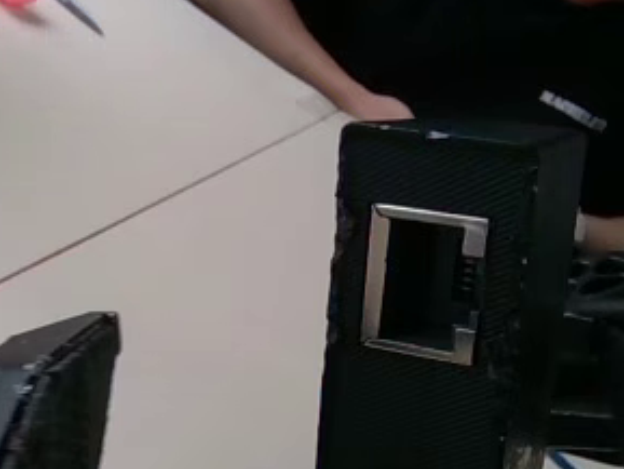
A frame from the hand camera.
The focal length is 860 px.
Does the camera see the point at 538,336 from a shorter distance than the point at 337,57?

yep

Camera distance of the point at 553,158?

9.6 cm

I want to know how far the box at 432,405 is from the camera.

9.2 cm

